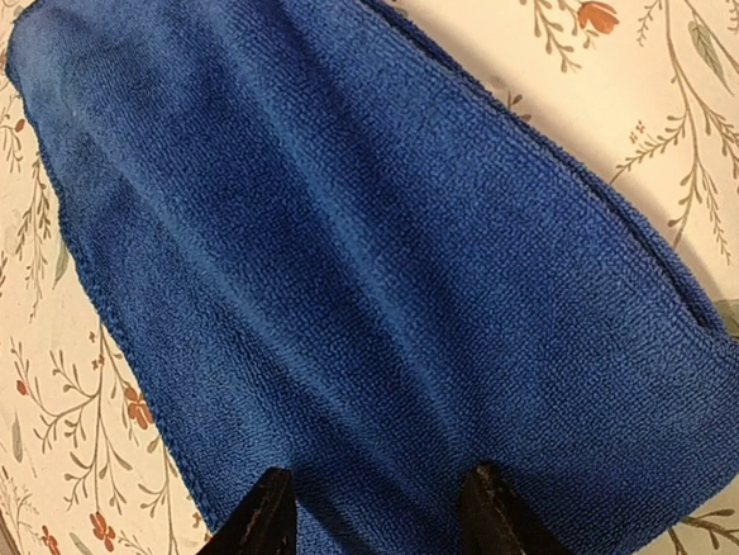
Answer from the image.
**Question:** Pick the nearer of the spot at pixel (x=149, y=58) and the spot at pixel (x=575, y=198).
A. the spot at pixel (x=149, y=58)
B. the spot at pixel (x=575, y=198)
**Answer:** B

**Question:** distance camera the spot at pixel (x=47, y=140)
A. 24.0 centimetres
B. 8.4 centimetres
C. 40.4 centimetres
D. 14.2 centimetres
**Answer:** D

**Question:** Depth reading at the spot at pixel (x=367, y=204)?
A. 2.7 centimetres
B. 1.4 centimetres
C. 5.0 centimetres
D. 9.5 centimetres
**Answer:** D

**Question:** Between the spot at pixel (x=628, y=264) and the spot at pixel (x=261, y=350), which is nearer the lens?
A. the spot at pixel (x=628, y=264)
B. the spot at pixel (x=261, y=350)
**Answer:** A

**Question:** From the camera, how far is the spot at pixel (x=556, y=102)?
A. 4.3 centimetres
B. 9.5 centimetres
**Answer:** B

